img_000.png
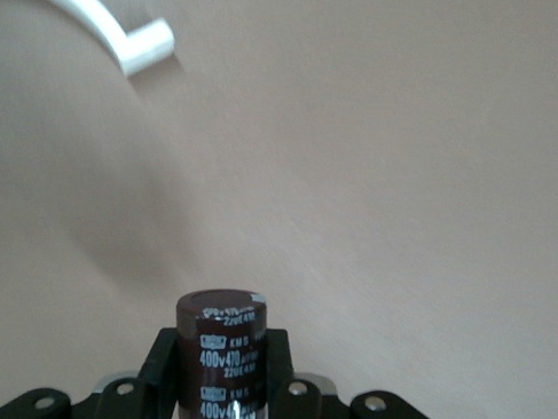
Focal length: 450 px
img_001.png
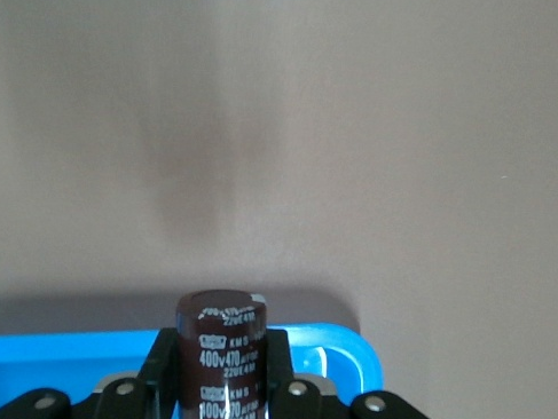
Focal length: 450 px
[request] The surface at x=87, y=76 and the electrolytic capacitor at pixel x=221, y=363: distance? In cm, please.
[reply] 17.5
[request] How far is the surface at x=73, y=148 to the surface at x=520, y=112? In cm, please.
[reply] 25.8
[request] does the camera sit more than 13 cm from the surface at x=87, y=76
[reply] Yes.
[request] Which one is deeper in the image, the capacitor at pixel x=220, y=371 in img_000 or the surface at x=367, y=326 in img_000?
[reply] surface at x=367, y=326 in img_000
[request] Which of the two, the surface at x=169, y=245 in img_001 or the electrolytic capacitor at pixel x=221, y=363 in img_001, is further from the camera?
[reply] surface at x=169, y=245 in img_001
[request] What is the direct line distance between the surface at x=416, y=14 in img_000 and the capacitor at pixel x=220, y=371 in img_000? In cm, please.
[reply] 20.2
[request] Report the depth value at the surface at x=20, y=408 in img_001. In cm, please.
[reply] 10.5
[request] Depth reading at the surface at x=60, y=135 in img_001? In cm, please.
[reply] 23.3
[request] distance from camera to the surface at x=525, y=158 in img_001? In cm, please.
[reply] 27.5
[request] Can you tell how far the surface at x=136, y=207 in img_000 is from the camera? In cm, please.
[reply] 21.2
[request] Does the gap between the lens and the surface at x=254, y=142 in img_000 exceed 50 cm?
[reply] No.
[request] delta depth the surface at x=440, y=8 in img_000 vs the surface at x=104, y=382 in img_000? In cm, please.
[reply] 11.5
